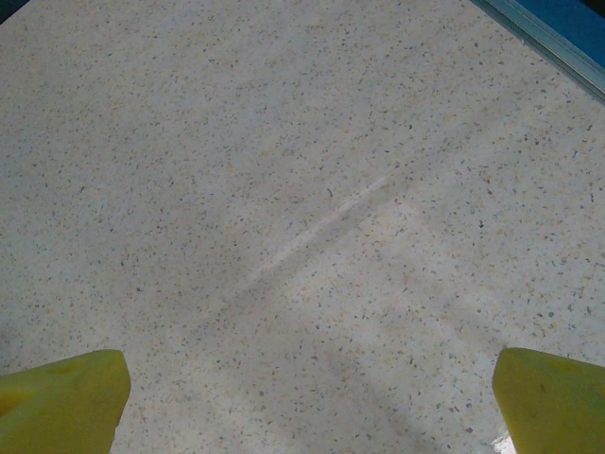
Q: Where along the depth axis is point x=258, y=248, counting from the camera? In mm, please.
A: 315mm.
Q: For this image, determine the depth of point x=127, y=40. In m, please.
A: 0.407m.
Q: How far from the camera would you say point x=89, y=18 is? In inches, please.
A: 16.9in.
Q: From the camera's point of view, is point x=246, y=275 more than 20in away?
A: Nope.
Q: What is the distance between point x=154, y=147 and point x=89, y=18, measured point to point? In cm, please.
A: 20.6cm.
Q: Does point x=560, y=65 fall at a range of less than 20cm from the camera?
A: Nope.
